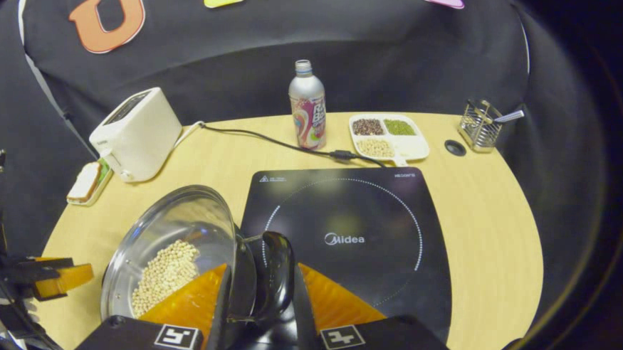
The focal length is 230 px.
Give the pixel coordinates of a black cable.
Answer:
(265, 137)

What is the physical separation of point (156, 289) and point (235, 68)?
625mm

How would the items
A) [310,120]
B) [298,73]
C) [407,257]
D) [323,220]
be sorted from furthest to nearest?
[310,120], [298,73], [323,220], [407,257]

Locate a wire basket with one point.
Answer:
[479, 125]

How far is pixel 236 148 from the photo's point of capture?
49.6 centimetres

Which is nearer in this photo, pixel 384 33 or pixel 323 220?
pixel 323 220

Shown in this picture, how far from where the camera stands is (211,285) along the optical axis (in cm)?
10.6

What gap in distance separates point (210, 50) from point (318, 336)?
2.284 ft

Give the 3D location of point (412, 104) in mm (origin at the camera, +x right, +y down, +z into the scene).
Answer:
(340, -255, 660)

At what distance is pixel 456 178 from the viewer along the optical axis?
379mm

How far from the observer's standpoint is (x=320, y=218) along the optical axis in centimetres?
29.5

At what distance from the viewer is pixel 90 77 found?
0.44m

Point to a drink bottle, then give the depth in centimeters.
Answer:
(306, 105), 39.0 centimeters

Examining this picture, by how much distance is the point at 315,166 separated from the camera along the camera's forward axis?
1.443 feet

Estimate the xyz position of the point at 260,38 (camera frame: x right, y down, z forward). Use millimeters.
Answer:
(-112, -417, 498)

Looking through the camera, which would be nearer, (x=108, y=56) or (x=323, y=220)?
(x=323, y=220)

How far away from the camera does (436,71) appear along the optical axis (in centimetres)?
55.8

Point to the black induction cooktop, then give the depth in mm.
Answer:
(372,240), 263 mm

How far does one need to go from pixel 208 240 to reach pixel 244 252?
0.10m

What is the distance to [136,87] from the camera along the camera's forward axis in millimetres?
534

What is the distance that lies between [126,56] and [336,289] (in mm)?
826

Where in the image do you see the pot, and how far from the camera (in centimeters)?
(170, 235), 24.1 centimeters
